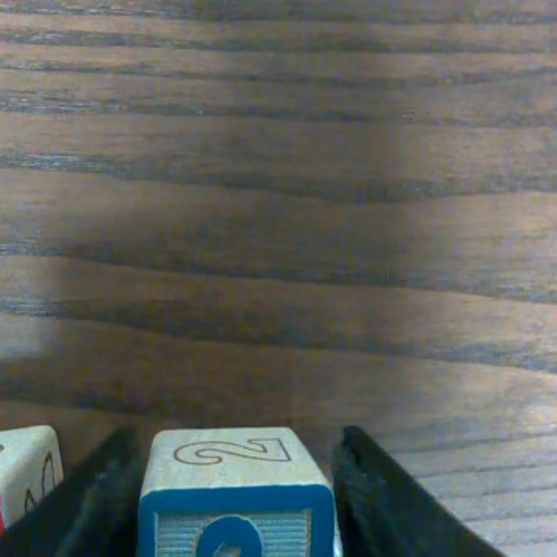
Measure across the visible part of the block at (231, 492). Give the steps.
True span ≈ 2.8 cm
Opposite edges: (141, 492), (331, 492)
Span in pixels = 331 - 141 = 190 px
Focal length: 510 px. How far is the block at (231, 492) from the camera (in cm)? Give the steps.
Depth = focal length × true span / span in pixels = 510 × 2.8 / 190 = 7.5 cm
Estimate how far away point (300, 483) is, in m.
0.075
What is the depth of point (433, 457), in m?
0.108
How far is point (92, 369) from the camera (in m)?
0.102
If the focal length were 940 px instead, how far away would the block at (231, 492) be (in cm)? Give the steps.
Depth = focal length × true span / span in pixels = 940 × 2.8 / 190 = 13.9 cm
